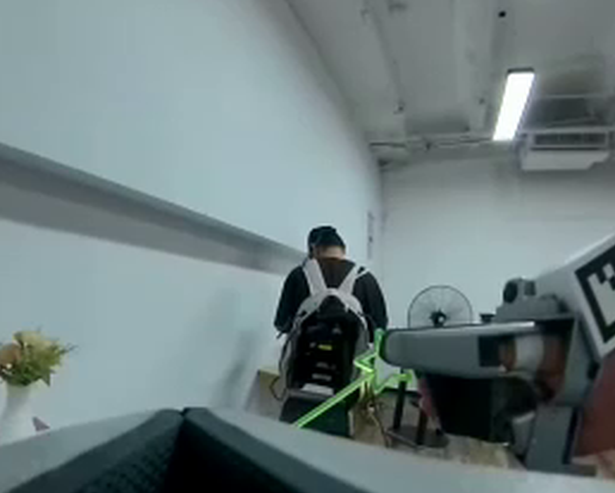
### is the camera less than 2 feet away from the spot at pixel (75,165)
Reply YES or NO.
NO.

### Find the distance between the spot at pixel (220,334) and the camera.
It's 5.6 feet away.

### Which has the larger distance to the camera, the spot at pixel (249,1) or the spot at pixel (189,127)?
The spot at pixel (249,1), by depth.

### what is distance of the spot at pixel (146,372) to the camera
Looks like 4.0 feet.

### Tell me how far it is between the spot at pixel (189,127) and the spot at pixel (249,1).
Best guess: 3.3 feet.

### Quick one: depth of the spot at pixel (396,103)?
The depth is 11.0 feet.

